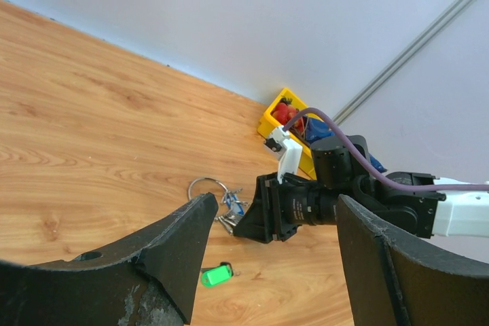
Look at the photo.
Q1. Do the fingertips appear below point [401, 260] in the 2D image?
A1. No.

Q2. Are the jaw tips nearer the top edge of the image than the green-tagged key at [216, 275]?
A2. Yes.

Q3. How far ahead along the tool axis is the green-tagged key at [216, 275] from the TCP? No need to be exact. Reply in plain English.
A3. The axial distance from the jaws to the green-tagged key at [216, 275] is 6cm.

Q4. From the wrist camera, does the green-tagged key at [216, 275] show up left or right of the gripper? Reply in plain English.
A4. To reach the green-tagged key at [216, 275], the hand has to go left.

